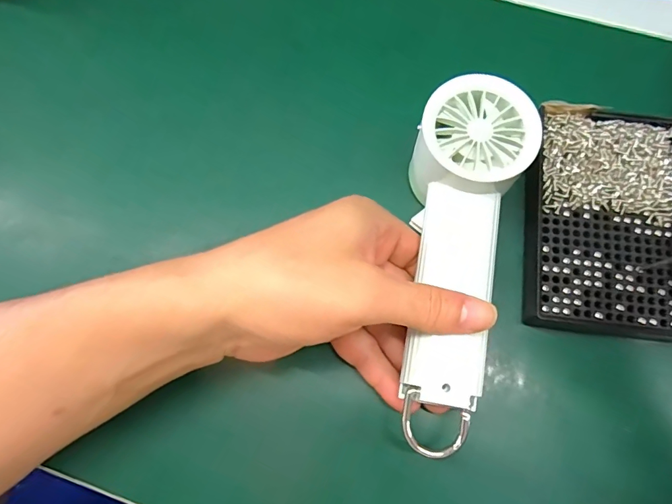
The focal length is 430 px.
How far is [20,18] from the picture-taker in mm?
357

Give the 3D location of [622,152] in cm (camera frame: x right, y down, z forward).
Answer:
(17.6, -6.1, 24.9)

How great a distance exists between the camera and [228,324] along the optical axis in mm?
187

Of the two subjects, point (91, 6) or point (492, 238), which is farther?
point (91, 6)

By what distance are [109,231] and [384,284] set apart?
265mm

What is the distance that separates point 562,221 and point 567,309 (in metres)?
0.054

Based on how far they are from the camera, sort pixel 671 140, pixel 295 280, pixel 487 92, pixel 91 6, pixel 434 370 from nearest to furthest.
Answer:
pixel 295 280 → pixel 434 370 → pixel 487 92 → pixel 671 140 → pixel 91 6

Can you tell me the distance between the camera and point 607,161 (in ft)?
0.815

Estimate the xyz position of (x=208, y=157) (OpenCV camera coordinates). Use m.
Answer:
(-0.121, -0.090, 0.418)

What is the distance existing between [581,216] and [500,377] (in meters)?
0.108

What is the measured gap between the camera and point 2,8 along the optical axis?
35.6 centimetres

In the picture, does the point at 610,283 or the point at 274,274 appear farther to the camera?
the point at 610,283

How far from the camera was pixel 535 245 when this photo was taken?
24.9cm

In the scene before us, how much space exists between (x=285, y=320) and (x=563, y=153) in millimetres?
201

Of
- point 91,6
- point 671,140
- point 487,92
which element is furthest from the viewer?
point 91,6

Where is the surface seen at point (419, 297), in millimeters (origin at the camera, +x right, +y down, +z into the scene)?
(37, 20, 186)

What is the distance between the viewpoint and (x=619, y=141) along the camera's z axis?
0.251 meters

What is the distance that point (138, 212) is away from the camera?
0.370m

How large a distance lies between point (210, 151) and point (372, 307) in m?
0.302

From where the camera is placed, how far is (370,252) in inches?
7.98

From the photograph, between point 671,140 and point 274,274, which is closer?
point 274,274

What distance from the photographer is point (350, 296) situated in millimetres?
176

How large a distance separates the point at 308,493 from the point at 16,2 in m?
0.427
